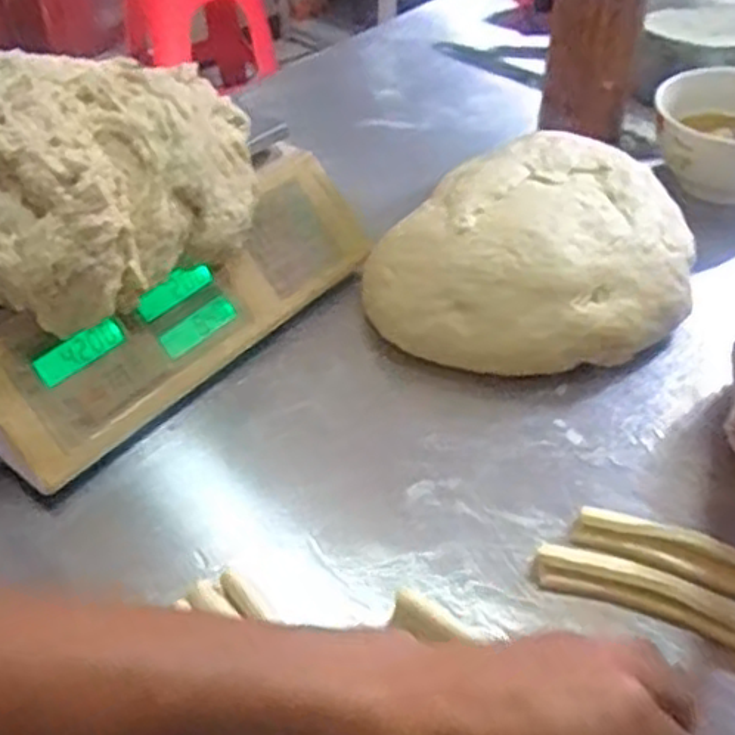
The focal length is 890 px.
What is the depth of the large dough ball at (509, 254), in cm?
69.3
